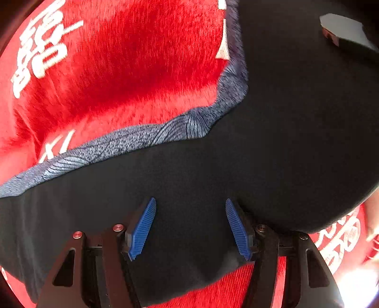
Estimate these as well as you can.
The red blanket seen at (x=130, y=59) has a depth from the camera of 13.6 cm.
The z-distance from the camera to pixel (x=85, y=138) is 16.9 cm.
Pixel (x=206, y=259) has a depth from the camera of 9.6 cm.
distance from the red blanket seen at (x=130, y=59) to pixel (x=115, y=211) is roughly 17.1 cm
